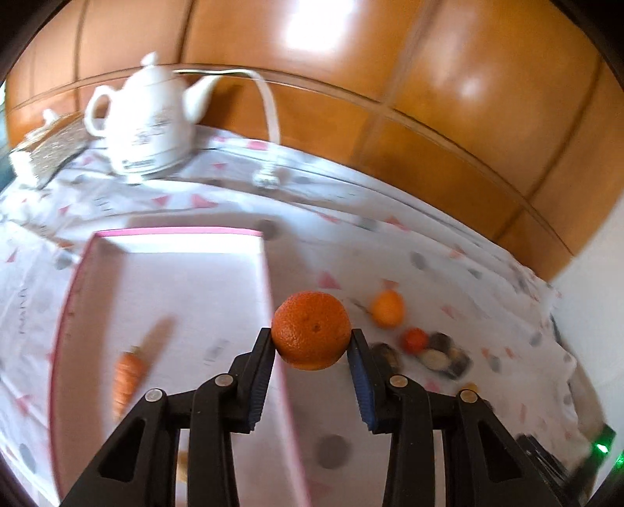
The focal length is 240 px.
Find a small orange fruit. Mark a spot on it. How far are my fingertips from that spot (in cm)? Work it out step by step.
Where the fingertips would meet: at (309, 334), depth ≈ 13.1 cm
Small orange fruit: at (311, 328), depth ≈ 9.9 cm
Ahead = object depth − fingertip depth = 9.9 − 13.1 = -3.2 cm
Right of the fingertips ≈ 0.1 cm
Down from the fingertips ≈ -1.1 cm
Distance = √(ahead² + right² + down²) = √((-3.2)² + 0.1² + (-1.1)²) = 3.4 cm
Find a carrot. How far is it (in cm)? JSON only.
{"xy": [131, 367], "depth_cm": 12.7}
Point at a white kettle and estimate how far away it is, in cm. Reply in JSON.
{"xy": [148, 131], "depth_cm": 22.7}
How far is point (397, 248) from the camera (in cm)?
32.9
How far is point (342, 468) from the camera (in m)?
0.142
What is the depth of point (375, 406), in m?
0.065
